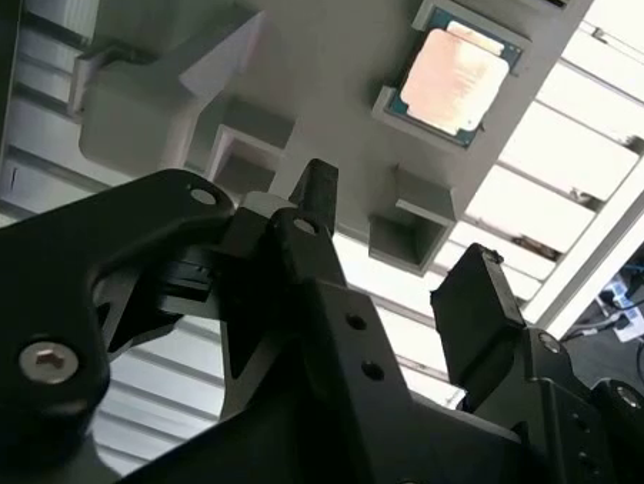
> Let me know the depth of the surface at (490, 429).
8.9 cm.
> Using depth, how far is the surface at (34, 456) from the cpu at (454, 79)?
25.1 cm.
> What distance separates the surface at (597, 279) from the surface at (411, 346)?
12.8 cm.
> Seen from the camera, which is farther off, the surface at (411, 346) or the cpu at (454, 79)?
The surface at (411, 346).
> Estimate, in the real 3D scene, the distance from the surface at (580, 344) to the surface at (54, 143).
137.4 cm.
